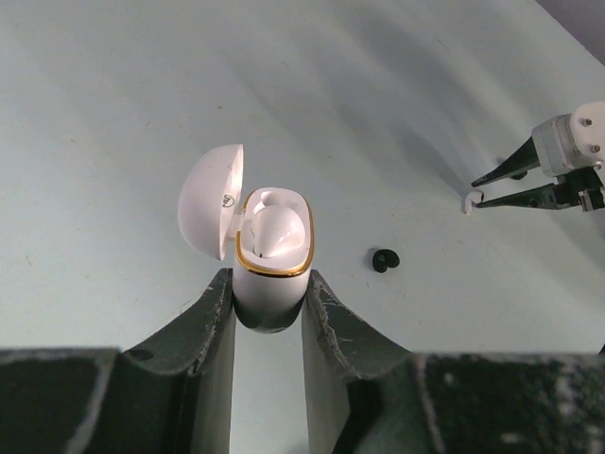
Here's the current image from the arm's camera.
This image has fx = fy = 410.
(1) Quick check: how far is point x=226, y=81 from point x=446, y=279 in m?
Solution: 0.313
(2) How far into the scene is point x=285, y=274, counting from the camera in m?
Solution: 0.110
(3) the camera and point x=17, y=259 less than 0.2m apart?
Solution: nope
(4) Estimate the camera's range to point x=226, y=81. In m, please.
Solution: 0.436
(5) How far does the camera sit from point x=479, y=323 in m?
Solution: 0.421
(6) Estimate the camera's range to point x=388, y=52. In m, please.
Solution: 0.528
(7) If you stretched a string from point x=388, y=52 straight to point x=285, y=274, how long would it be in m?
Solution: 0.494
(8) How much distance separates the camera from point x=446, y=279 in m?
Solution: 0.428
